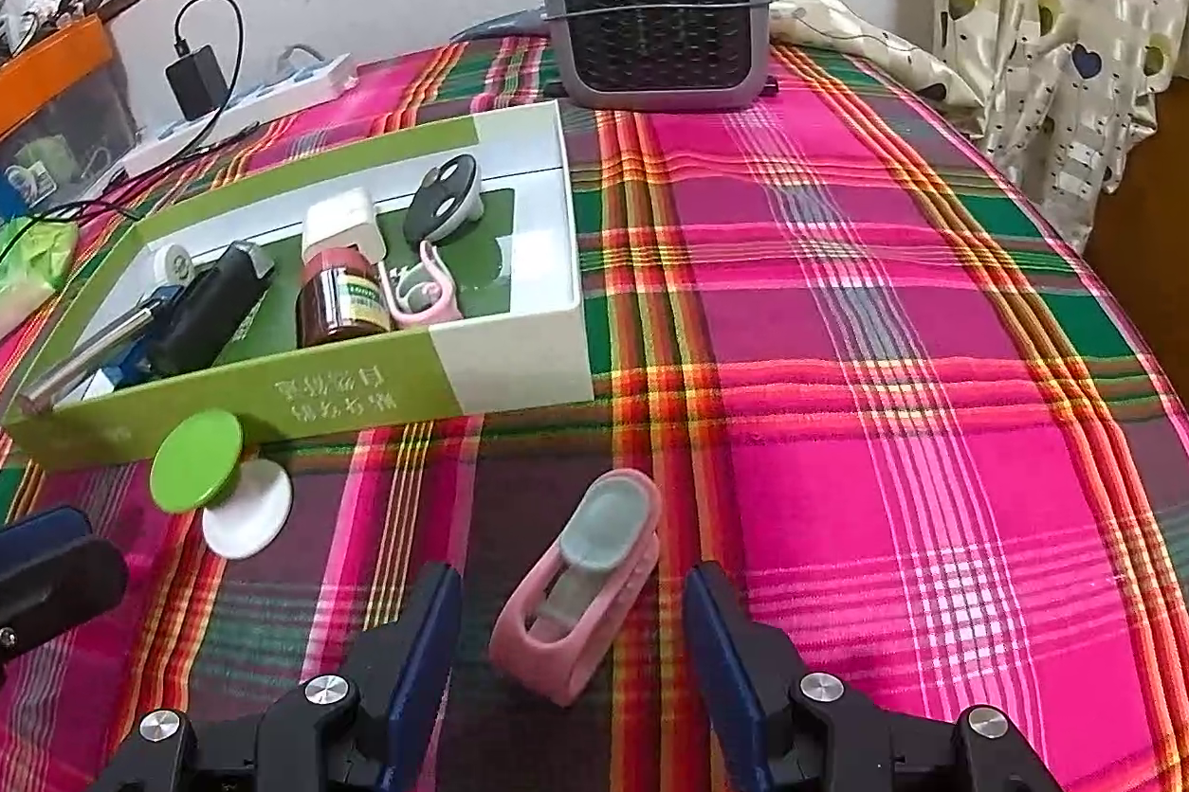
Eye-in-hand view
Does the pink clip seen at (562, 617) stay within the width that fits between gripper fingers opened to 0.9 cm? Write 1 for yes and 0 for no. 0
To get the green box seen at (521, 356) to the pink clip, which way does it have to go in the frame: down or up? down
